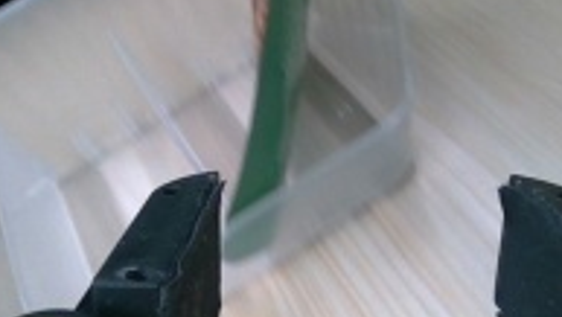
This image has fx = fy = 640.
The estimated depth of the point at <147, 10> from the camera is 31.7 cm.
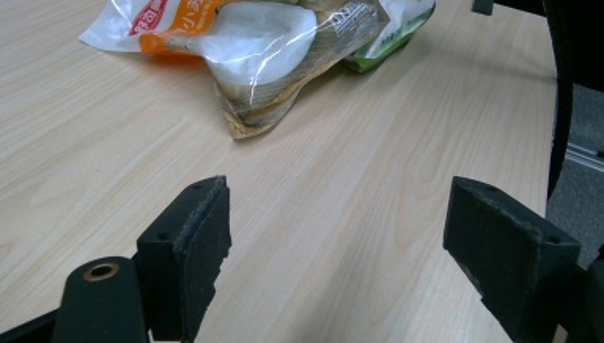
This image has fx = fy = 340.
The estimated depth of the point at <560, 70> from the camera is 28.0 cm.
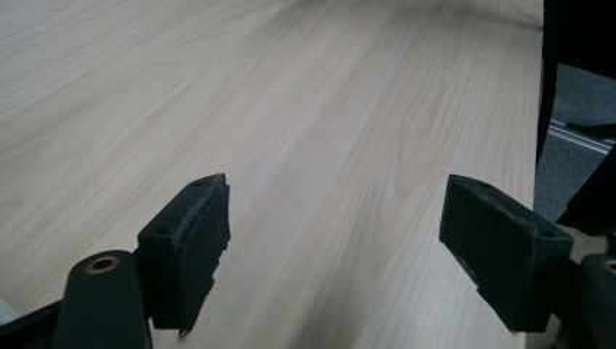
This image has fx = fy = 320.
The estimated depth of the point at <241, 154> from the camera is 18.2 cm.
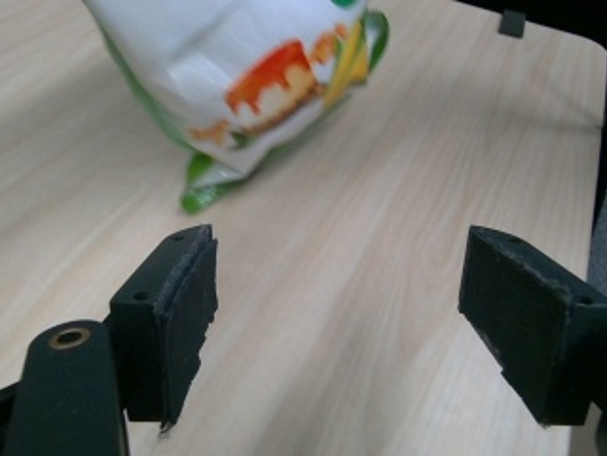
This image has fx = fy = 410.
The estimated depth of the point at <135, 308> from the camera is 6.8 cm.
